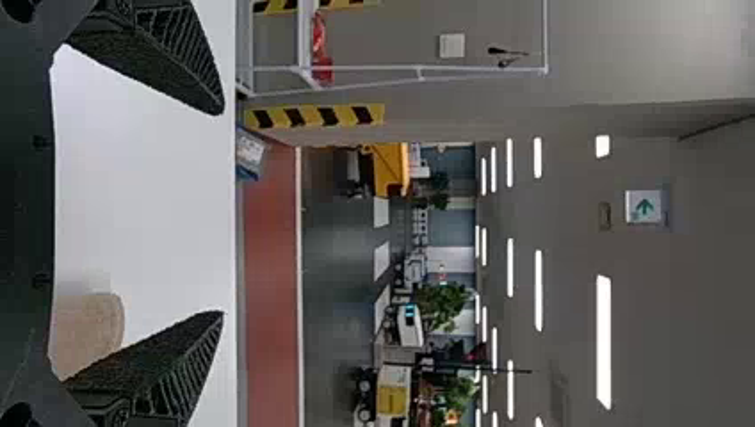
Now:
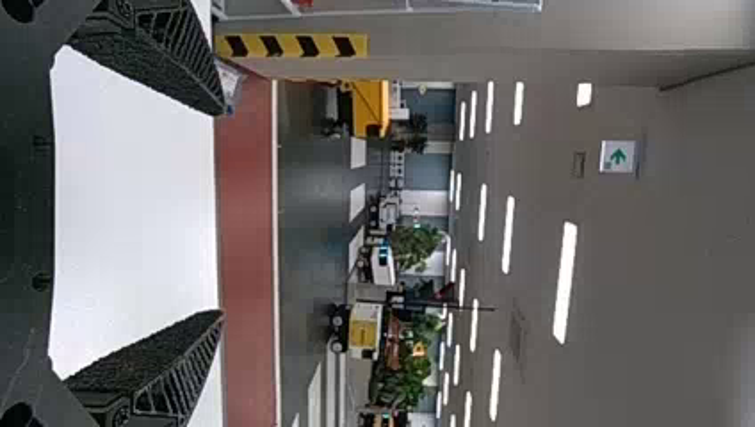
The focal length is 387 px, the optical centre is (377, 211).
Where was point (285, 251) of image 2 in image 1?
[310, 313]
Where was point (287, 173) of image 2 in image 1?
[311, 234]
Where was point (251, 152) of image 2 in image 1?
[277, 215]
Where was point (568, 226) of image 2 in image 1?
[601, 280]
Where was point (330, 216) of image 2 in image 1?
[354, 275]
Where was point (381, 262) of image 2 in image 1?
[408, 322]
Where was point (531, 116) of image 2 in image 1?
[551, 169]
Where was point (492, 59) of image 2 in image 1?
[506, 119]
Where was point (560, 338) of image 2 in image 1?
[605, 403]
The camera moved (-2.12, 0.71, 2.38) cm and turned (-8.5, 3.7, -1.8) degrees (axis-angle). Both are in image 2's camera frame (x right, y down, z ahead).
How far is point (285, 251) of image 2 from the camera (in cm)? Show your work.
Same point in image 1: (310, 313)
Lens distortion: small
With the camera's turn undone = (310, 313) rotated by (8.5, -3.7, 1.8) degrees = (284, 252)
Parallax in x = 284 - 285 = -1 px, too small to triangulate
Depth: about 352.2 cm
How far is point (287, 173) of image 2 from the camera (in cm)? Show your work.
Same point in image 1: (311, 234)
Lens distortion: small
With the camera's turn undone = (311, 234) rotated by (8.5, -3.7, 1.8) degrees = (285, 174)
Parallax in x = 285 - 287 = -2 px, too small to triangulate
Depth: about 347.0 cm
